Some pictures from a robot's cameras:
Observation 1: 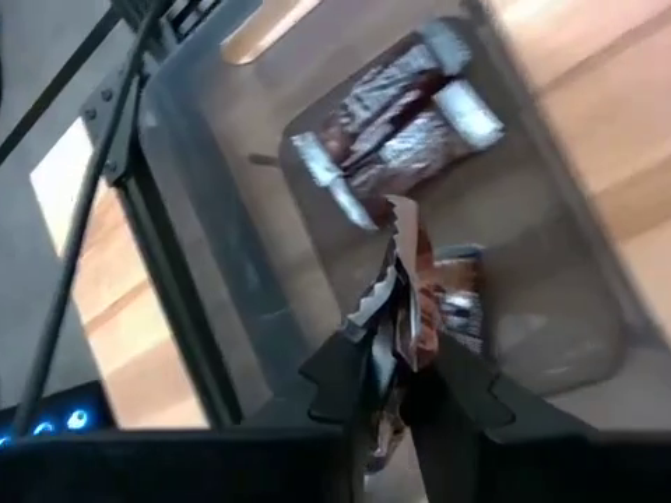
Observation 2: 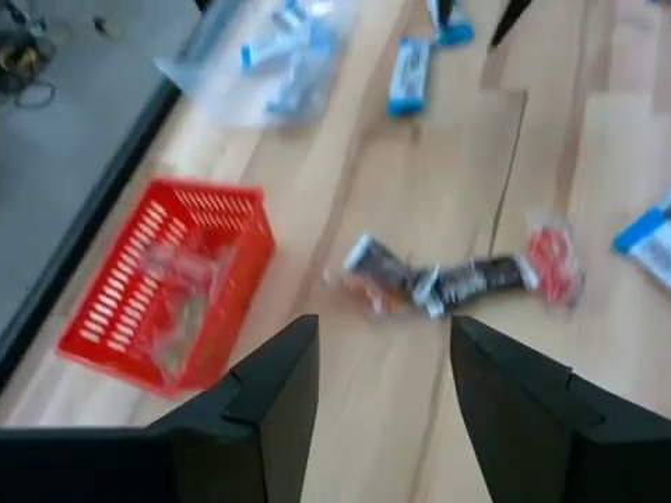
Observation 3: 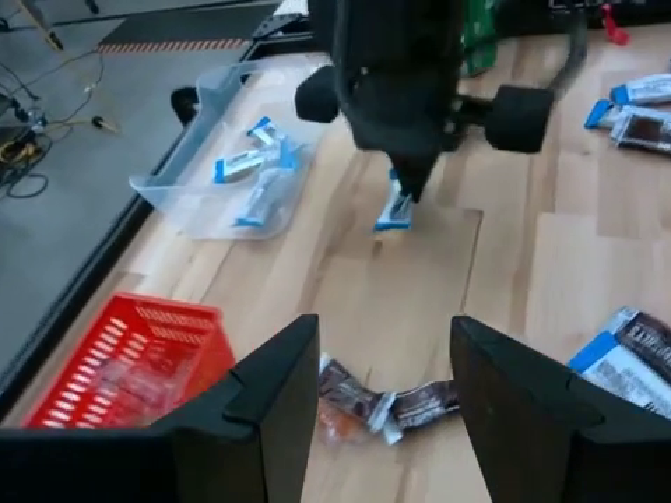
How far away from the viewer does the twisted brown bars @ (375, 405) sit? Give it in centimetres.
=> 28.9 cm
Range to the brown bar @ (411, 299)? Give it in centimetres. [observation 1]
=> 8.5 cm
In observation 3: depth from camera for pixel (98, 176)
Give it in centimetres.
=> 226.4 cm
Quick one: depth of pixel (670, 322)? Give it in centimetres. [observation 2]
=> 25.8 cm
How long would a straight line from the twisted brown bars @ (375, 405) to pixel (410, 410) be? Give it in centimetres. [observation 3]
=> 2.2 cm
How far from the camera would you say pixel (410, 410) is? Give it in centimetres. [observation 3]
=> 28.8 cm
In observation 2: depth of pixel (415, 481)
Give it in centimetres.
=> 26.1 cm
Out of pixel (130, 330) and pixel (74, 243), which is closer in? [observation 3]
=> pixel (130, 330)
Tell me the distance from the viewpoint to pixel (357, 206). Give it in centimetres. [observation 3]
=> 43.1 cm
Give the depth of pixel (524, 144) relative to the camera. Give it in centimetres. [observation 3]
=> 29.7 cm
